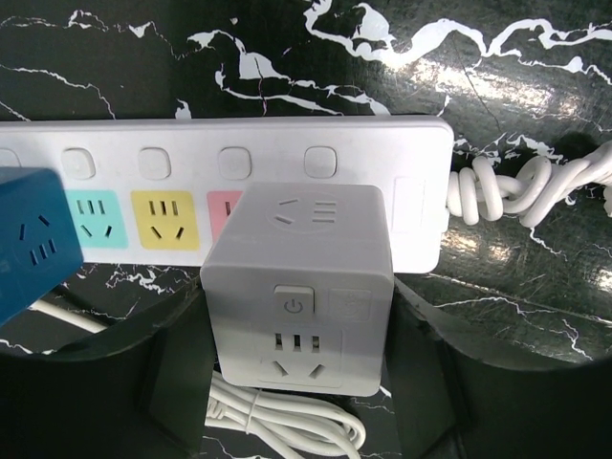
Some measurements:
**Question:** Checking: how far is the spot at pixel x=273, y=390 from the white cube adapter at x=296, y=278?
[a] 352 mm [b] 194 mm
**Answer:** b

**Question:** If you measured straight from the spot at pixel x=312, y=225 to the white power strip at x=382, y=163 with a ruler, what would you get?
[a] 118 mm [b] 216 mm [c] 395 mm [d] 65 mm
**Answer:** d

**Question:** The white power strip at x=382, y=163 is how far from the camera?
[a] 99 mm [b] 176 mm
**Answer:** b

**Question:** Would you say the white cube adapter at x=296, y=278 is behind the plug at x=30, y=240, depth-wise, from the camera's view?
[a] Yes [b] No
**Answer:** b

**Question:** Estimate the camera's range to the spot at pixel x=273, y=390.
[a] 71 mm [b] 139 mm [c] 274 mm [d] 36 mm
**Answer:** c

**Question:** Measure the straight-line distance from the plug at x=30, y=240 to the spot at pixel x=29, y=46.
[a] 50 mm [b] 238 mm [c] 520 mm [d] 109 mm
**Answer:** d

